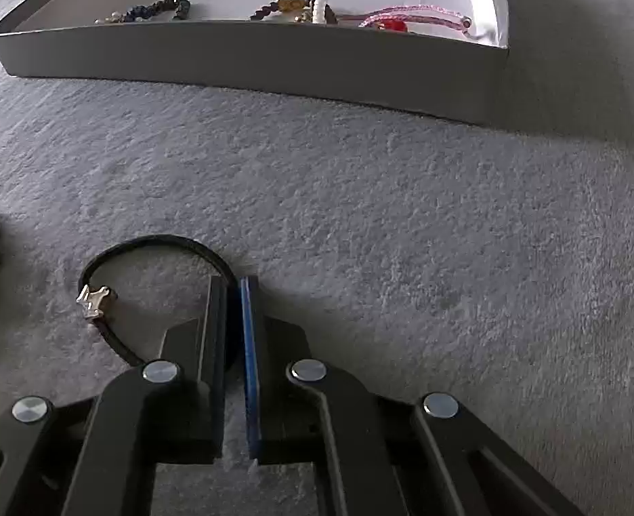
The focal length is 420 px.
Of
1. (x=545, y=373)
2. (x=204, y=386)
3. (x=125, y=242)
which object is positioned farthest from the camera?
(x=125, y=242)

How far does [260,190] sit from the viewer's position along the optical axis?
0.470 ft

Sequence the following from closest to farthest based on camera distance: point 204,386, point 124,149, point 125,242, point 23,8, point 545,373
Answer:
point 204,386, point 545,373, point 125,242, point 124,149, point 23,8

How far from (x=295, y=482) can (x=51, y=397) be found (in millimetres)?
76

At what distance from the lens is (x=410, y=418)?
0.079 m

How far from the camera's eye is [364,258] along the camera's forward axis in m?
0.128

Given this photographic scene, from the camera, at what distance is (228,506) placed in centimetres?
9.1

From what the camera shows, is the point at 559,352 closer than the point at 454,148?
Yes

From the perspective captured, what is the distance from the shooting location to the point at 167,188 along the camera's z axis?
5.72 inches

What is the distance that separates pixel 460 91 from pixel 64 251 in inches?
6.31

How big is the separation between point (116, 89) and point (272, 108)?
0.088 m

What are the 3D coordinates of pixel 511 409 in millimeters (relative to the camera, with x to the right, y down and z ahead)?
(55, 43, 101)

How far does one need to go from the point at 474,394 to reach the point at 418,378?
0.017 m

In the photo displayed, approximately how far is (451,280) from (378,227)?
0.096ft

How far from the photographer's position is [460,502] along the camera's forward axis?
0.180 feet

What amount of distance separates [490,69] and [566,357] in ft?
0.326

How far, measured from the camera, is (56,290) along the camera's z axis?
0.405 feet

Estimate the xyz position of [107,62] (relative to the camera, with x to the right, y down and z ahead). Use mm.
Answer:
(-104, -98, 174)

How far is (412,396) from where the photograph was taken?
0.106 m

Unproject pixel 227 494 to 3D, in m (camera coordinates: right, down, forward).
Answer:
(-0.019, 0.061, 0.093)

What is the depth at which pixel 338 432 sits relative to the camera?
7.0 cm

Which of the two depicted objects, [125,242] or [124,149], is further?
[124,149]

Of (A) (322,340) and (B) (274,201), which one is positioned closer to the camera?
(A) (322,340)
